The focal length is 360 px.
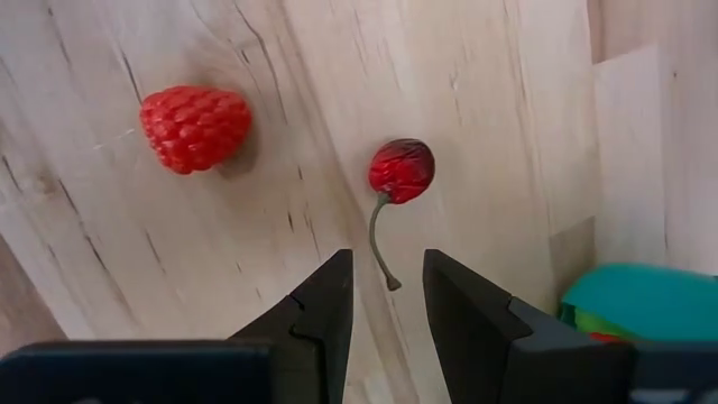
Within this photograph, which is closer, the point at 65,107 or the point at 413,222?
the point at 65,107

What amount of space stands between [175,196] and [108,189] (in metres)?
0.018

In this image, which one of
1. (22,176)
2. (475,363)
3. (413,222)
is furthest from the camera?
(413,222)

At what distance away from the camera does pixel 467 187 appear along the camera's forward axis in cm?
14.8

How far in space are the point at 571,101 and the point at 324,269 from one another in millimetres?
138

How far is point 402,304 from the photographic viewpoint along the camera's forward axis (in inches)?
5.81

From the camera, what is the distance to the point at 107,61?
9.7 centimetres

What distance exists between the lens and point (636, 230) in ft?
0.638

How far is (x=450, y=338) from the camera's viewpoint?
0.084 m

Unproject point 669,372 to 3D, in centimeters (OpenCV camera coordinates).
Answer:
(3.1, 1.7, 3.6)

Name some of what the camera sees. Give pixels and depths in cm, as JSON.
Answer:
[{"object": "red raspberry", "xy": [193, 127], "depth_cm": 9.0}, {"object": "dark red cherry", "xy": [401, 168], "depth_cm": 11.9}]

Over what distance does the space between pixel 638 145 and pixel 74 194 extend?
23.6 centimetres

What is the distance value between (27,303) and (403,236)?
0.389 feet

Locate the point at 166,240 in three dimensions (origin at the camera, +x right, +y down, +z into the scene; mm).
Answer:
(-60, 11, 111)

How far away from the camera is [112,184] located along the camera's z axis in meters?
0.103

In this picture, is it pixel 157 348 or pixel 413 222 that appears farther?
pixel 413 222

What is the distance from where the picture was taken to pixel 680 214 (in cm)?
20.7

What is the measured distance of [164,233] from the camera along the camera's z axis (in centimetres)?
11.1
